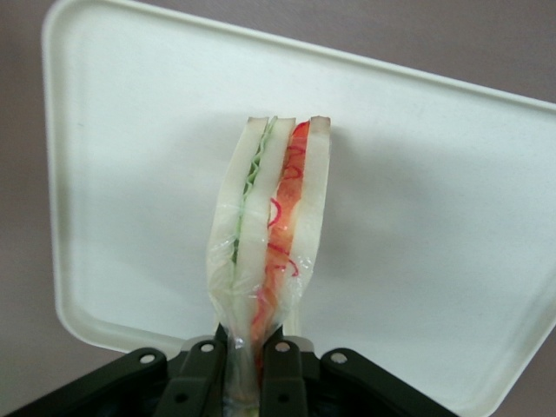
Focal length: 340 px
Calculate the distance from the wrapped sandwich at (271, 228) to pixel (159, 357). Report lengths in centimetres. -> 5.9 cm
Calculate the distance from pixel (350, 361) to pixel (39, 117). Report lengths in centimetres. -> 25.2 cm
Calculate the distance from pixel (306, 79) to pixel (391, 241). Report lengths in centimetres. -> 12.5 cm
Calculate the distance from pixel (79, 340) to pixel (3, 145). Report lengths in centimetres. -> 17.8 cm
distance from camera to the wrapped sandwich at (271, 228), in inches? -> 5.1 in
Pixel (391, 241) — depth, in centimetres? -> 24.2 cm
